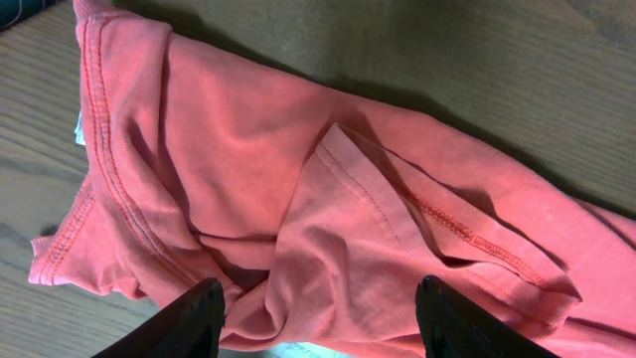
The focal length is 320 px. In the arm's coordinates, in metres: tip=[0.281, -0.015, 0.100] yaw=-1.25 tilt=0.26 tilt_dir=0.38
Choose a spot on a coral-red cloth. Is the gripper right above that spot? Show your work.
Coral-red cloth: at (288, 188)
Spot straight below the gripper: (321, 212)
Error right in the picture: about -0.018 m
Error up in the picture: about 0.011 m
Picture right, in the arm's axes = (cos(yaw), sin(yaw)) = (cos(-1.25), sin(-1.25)) = (0.315, -0.949)
Picture up, in the arm's axes = (-sin(yaw), cos(yaw)) = (0.949, 0.315)
Move = error right * picture right + error up * picture up = -0.018 * (0.315, -0.949) + 0.011 * (0.949, 0.315) = (0.005, 0.021) m
Goal = tip + move = (0.281, -0.015) + (0.005, 0.021) = (0.286, 0.006) m
Length of the move = sqrt(0.005^2 + 0.021^2) = 0.022 m
Lined up (within 0.02 m)? 0.022 >= 0.02, so no
